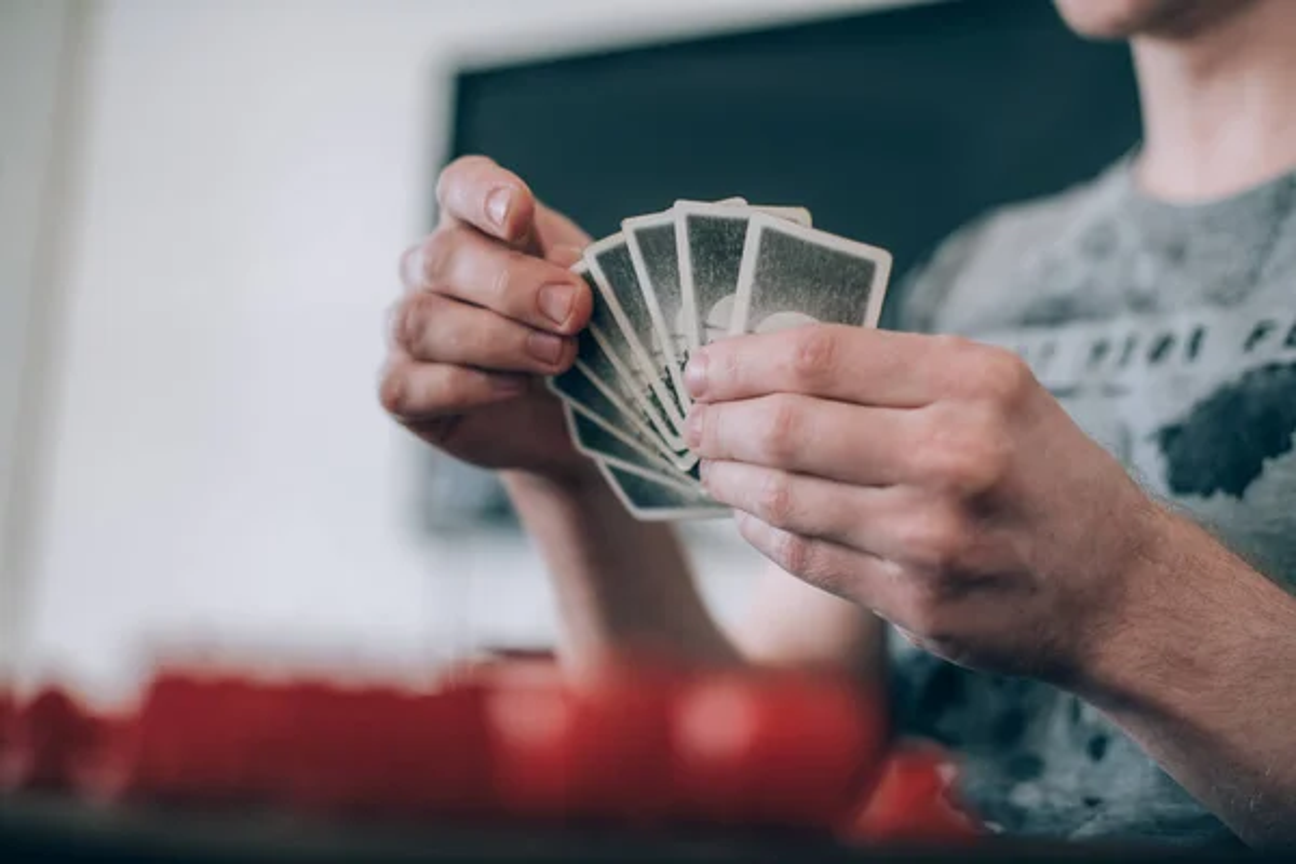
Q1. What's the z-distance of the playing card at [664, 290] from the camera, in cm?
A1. Somewhere near 65.8 cm.

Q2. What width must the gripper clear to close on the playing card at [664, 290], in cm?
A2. Somewhere near 5.7 cm.

